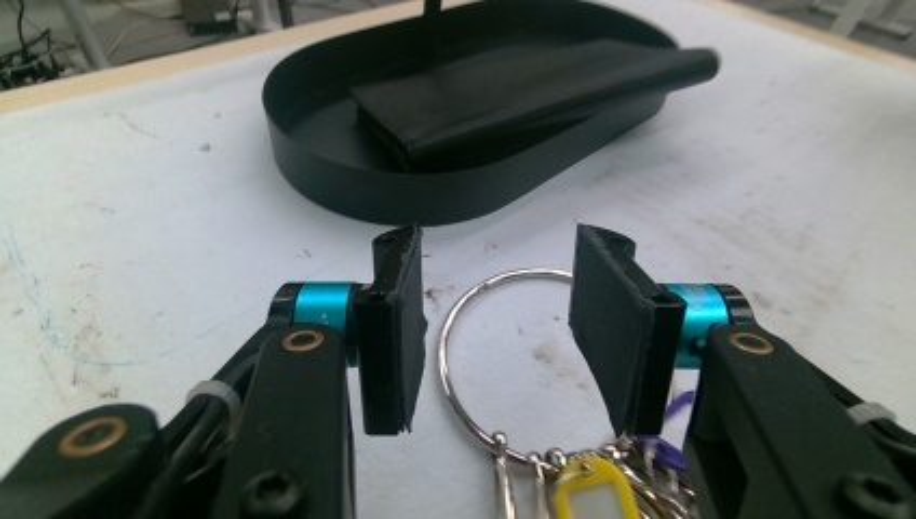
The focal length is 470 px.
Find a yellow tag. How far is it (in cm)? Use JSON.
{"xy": [593, 491], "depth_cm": 13.0}
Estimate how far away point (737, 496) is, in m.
0.07
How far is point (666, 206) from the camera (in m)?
0.25
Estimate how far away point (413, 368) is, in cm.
9.1
